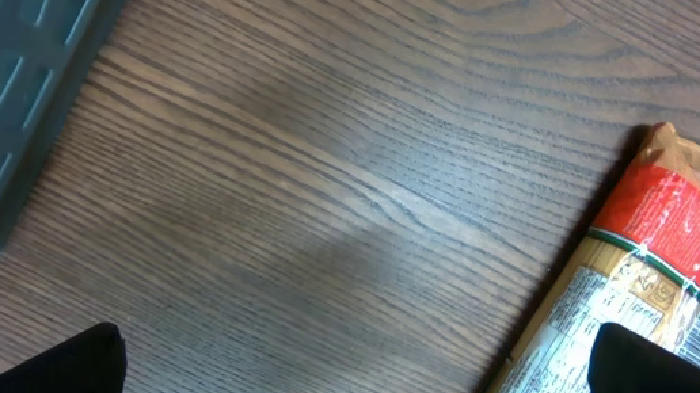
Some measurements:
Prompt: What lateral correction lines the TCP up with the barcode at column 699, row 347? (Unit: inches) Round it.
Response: Right: 7 inches.

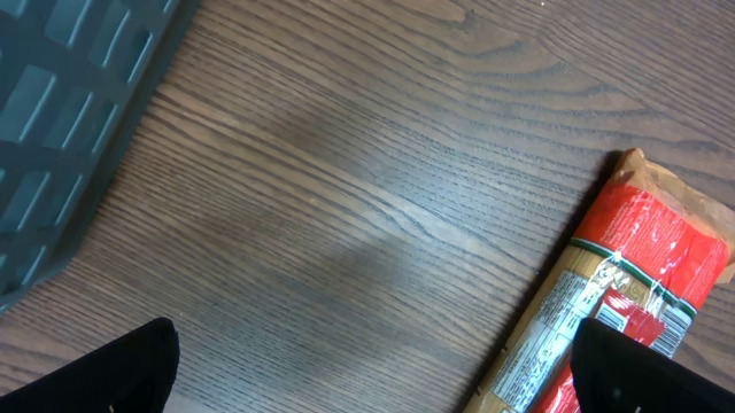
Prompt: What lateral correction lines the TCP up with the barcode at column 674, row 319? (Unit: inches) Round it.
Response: Right: 7 inches.

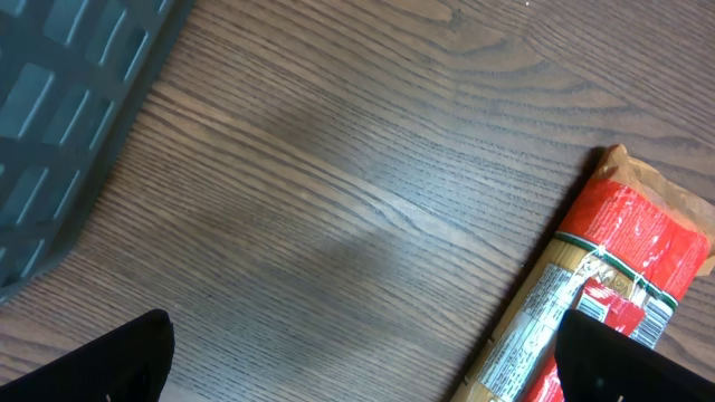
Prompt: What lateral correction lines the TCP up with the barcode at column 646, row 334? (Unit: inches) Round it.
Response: Right: 6 inches.

